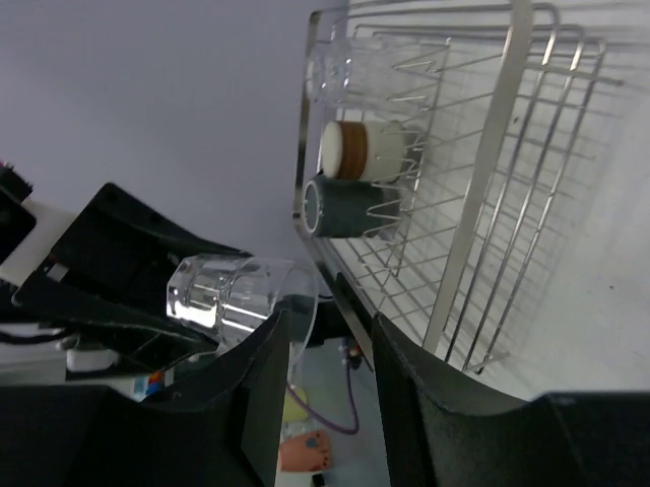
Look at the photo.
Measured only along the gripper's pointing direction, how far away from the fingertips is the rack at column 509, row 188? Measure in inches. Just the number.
7.3

